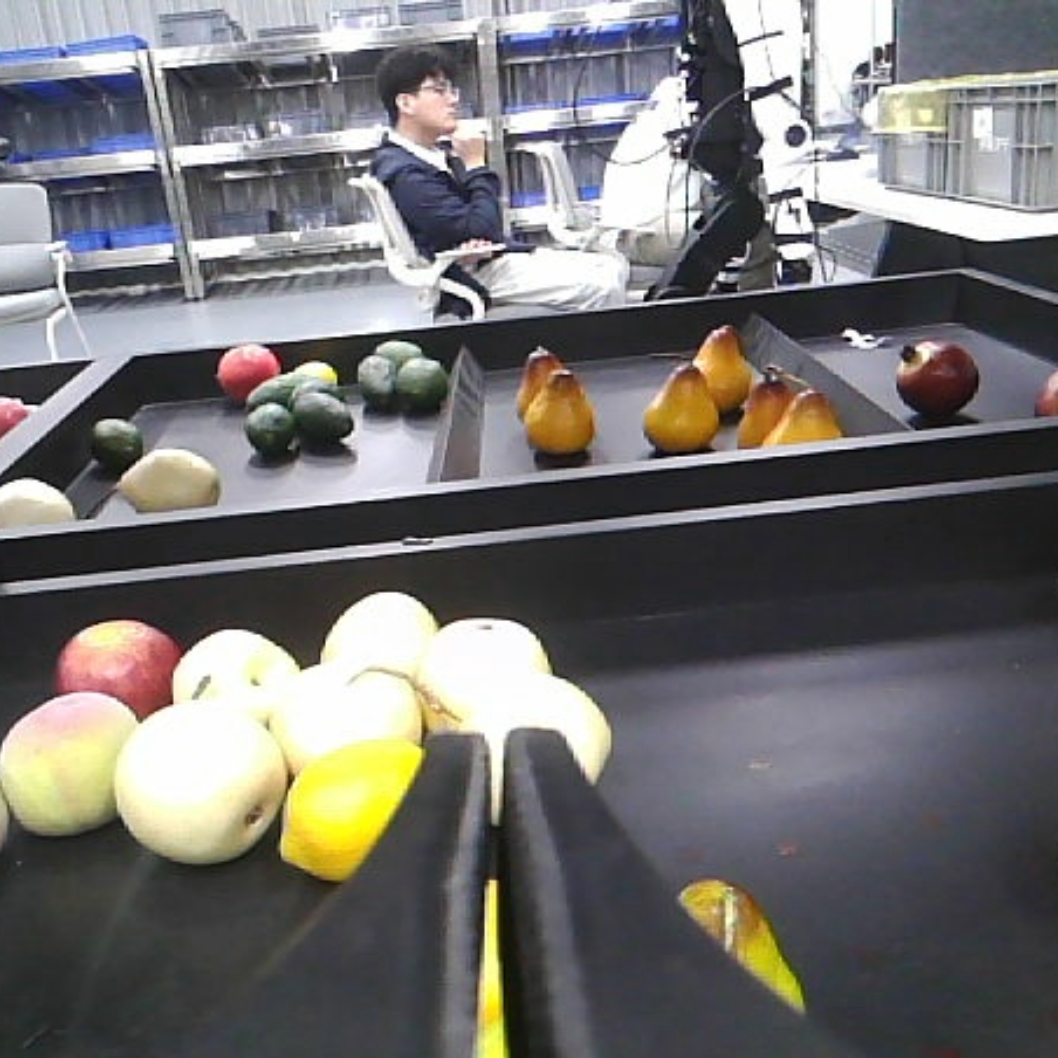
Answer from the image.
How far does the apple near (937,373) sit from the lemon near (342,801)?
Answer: It comes to 85 centimetres.
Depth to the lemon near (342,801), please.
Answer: Roughly 56 centimetres from the viewpoint.
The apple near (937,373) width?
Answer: Roughly 8 centimetres.
